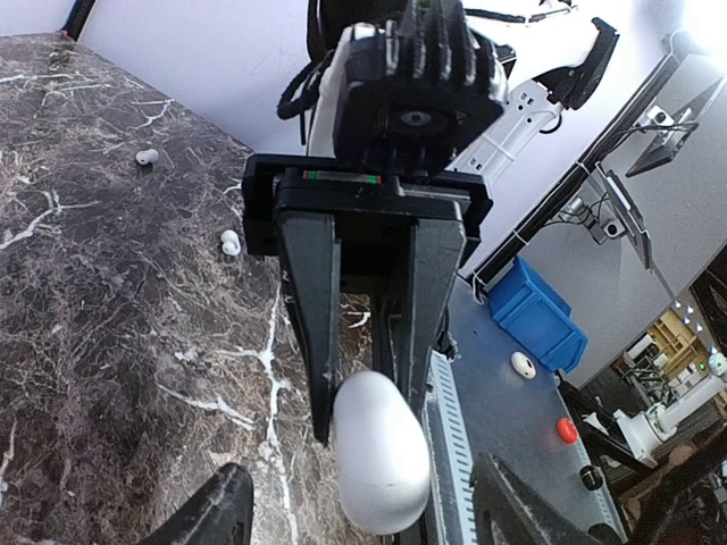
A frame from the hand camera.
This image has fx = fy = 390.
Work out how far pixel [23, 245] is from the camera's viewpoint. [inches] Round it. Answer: 8 inches.
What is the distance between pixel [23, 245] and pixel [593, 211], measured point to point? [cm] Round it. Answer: 106 centimeters.
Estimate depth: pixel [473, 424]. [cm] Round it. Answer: 42 centimeters.
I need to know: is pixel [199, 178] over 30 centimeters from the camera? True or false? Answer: True.
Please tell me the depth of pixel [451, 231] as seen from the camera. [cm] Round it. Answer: 14 centimeters.
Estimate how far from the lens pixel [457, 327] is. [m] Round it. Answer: 0.60 meters.
